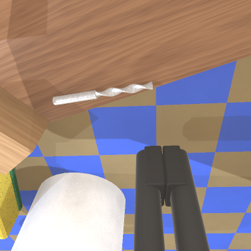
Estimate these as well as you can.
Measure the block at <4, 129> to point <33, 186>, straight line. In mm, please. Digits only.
96

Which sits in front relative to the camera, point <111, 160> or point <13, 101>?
point <13, 101>

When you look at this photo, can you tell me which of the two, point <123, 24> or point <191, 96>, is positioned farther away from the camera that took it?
point <191, 96>

